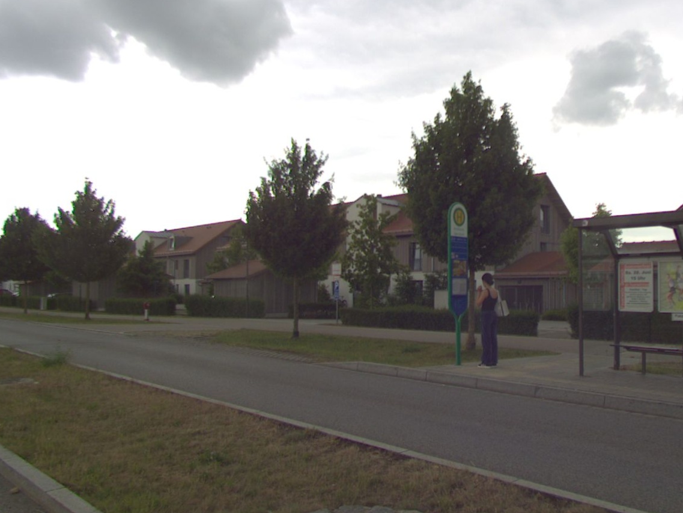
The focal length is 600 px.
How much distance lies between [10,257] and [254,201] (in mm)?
30207

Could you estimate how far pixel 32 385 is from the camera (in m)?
8.95

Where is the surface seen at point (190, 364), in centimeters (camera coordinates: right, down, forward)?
(-286, 202, 1205)

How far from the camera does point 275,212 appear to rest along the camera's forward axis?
64.6 ft

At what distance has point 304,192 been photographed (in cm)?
1949

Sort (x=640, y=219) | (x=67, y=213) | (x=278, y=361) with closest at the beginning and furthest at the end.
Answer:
(x=640, y=219)
(x=278, y=361)
(x=67, y=213)

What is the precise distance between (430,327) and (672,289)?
14.0 metres

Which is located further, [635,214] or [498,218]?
[498,218]

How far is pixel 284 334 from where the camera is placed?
895 inches

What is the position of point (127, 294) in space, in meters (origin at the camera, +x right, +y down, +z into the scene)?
(-18.10, 3.22, 54.67)

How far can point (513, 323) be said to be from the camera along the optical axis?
20.2 metres

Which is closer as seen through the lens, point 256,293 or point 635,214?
point 635,214

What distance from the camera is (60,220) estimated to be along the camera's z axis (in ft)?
111

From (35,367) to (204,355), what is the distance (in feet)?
12.4

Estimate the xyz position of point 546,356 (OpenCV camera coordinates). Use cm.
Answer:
(453, 213, 1271)

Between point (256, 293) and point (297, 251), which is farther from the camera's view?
point (256, 293)

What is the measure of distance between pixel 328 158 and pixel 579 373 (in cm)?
1304

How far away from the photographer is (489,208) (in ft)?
42.5

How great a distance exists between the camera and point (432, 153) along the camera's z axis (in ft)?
46.9

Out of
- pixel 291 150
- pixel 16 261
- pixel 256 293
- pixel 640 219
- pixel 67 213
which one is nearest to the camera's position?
pixel 640 219

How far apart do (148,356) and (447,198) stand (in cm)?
737

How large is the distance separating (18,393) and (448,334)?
1490cm

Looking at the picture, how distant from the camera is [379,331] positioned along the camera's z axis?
2287 centimetres
